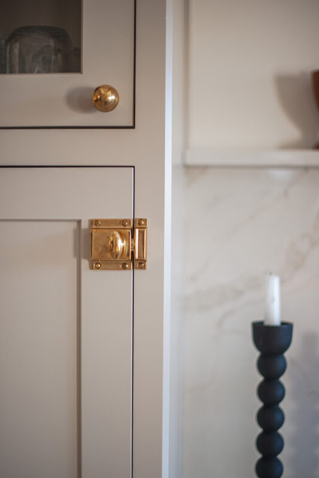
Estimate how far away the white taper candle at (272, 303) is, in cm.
68.1
